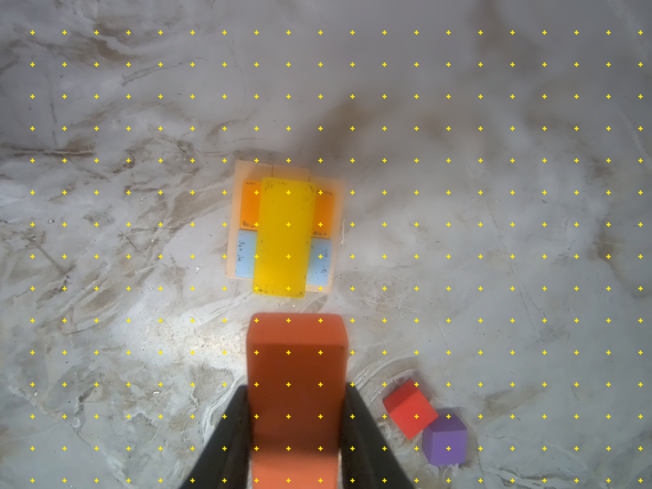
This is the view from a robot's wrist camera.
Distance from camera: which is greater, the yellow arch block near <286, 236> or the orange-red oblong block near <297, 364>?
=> the yellow arch block
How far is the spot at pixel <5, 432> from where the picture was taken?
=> about 18.6cm
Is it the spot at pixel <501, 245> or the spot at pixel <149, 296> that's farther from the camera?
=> the spot at pixel <501, 245>
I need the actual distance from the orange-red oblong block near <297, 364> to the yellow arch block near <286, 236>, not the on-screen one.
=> about 7.1cm
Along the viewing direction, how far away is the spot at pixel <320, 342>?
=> about 7.9cm
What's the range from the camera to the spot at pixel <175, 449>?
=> about 21.3cm
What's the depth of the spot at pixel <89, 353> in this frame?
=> about 18.8cm
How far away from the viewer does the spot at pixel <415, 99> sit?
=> about 20.1cm
